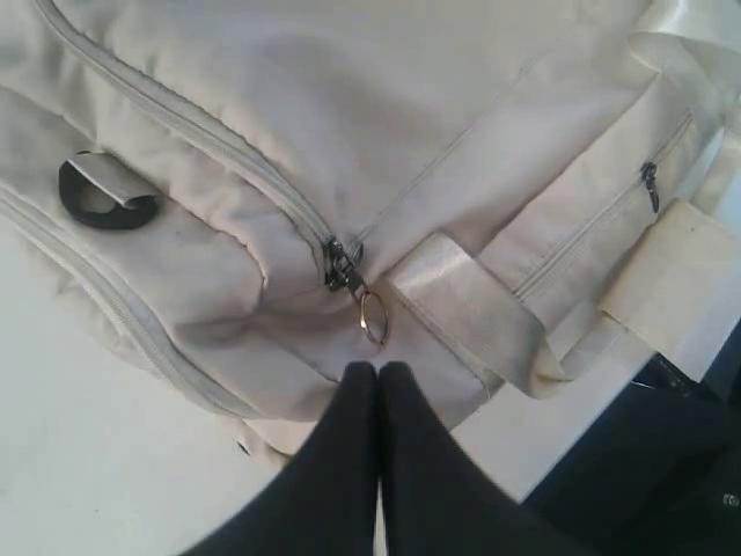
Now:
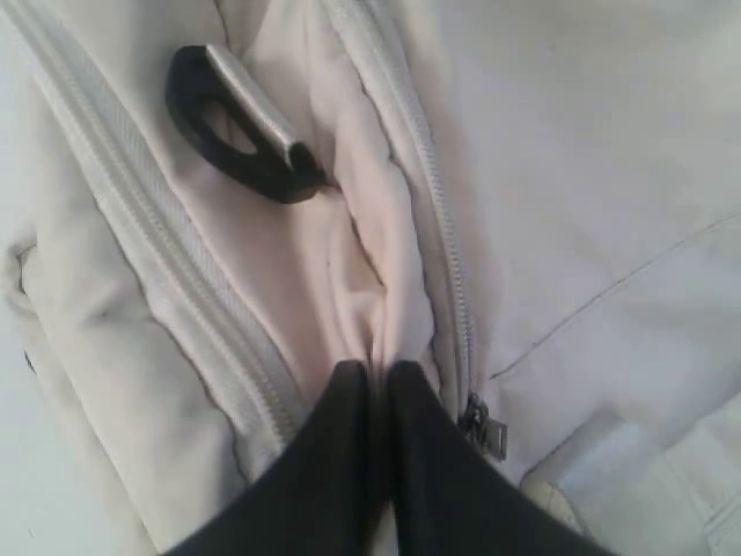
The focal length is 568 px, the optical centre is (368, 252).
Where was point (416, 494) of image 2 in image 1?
on the gripper
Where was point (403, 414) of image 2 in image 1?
on the gripper
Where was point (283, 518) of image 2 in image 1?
on the gripper
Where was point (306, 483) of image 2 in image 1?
on the gripper
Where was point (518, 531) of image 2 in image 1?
on the gripper
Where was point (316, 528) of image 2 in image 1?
on the gripper
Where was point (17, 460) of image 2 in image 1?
[108, 376]
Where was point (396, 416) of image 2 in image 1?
on the gripper
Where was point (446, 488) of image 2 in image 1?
on the gripper
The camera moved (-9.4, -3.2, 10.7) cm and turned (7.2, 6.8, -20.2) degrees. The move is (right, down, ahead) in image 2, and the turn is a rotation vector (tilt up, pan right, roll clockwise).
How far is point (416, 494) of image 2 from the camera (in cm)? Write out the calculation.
Same point in image 1: it moves with the camera, so can't triangulate
Estimated depth ~ 7.2 cm
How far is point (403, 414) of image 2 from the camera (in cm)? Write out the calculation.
Same point in image 1: it moves with the camera, so can't triangulate
Estimated depth ~ 9.3 cm
